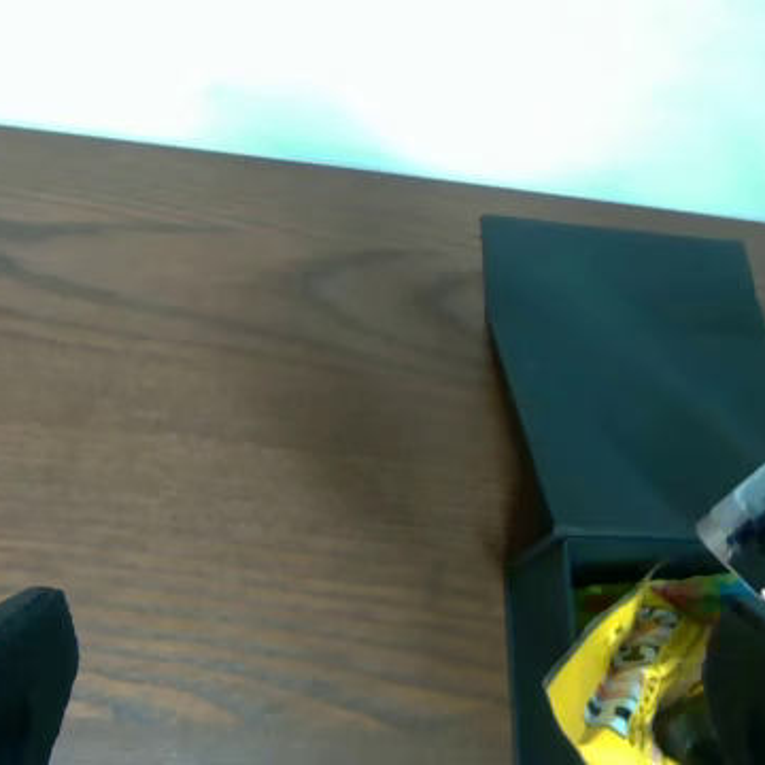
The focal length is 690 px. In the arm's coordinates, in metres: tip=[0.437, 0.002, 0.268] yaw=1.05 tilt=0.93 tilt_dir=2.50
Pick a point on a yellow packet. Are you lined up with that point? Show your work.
Yellow packet: pixel (627, 668)
Spot straight below the gripper: (295, 700)
Gap right in the picture ≈ 0.139 m
Gap up in the picture ≈ 0.012 m
Picture right, in the arm's axes = (cos(yaw), sin(yaw)) = (cos(1.05), sin(1.05)) = (0.498, 0.867)
Picture up, in the arm's axes = (-sin(yaw), cos(yaw)) = (-0.867, 0.498)
Move = gap right · picture right + gap up · picture up = 0.139 · (0.498, 0.867) + 0.012 · (-0.867, 0.498) = (0.059, 0.126) m
Goal = tip + move = (0.437, 0.002) + (0.059, 0.126) = (0.496, 0.128) m
Distance to move = √(0.059² + 0.126²) = 0.139 m
Lined up (within 0.02 m)? 0.139 ≥ 0.02, so no
